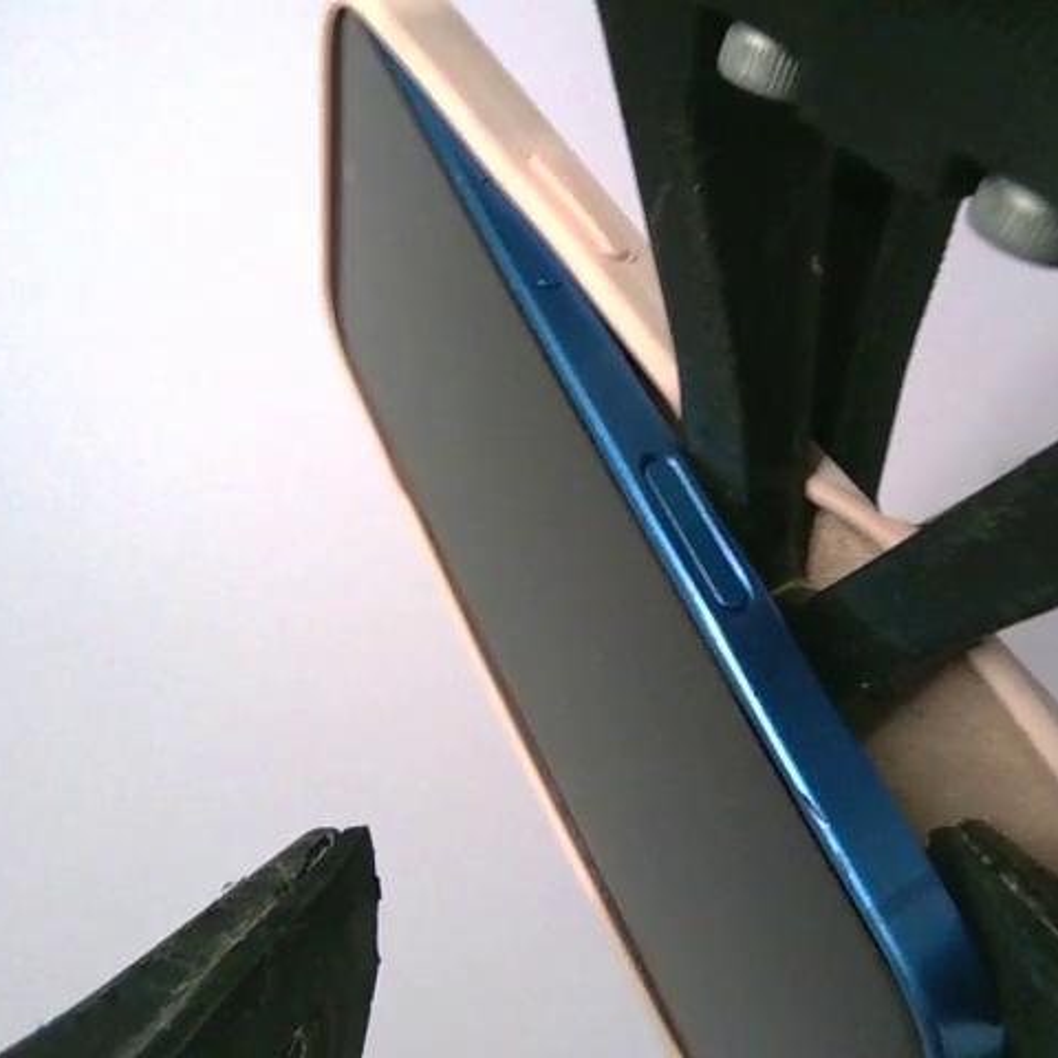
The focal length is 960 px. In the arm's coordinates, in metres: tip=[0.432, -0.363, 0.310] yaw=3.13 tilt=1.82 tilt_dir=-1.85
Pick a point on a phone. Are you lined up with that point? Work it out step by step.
Phone: at (746, 847)
Going straight down, the gripper lands at: (776, 988)
Error right in the image ≈ 0.008 m (as if seen from straight overhead; perspective puts the point's pixel left of the landing spot)
Error up in the image ≈ 0.003 m
Image right, in the arm's axes = (cos(yaw), sin(yaw)) = (cos(3.13), sin(3.13)) = (-1.000, 0.012)
Image up, in the arm's axes = (-sin(yaw), cos(yaw)) = (-0.012, -1.000)
Move = error right × image right + error up × image up = 0.008 × (-1.000, 0.012) + 0.003 × (-0.012, -1.000) = (-0.008, -0.003) m
Target = tip + move = (0.432, -0.363) + (-0.008, -0.003) = (0.424, -0.366) m
Length of the move = √((-0.008)² + (-0.003)²) = 0.009 m
Lined up (within 0.02 m)? 0.009 < 0.02, so yes
